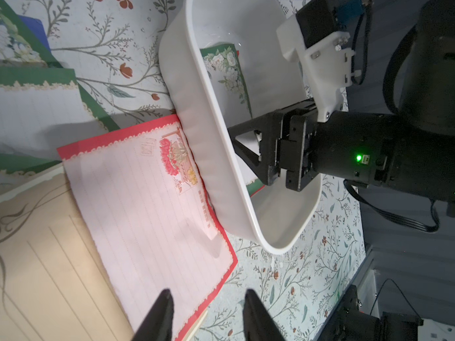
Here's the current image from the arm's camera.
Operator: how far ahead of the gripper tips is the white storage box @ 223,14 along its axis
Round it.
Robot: Approx. 22cm.
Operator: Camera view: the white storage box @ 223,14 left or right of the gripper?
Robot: Right.
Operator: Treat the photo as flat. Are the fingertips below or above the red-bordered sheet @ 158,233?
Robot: Below.
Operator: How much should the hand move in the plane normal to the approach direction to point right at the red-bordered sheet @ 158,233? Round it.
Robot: Left: 4cm, then down: 4cm.
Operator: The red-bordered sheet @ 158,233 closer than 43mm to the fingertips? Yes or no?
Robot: No.
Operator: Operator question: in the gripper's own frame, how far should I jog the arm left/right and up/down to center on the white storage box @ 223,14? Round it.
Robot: Right: 2cm, then up: 13cm.
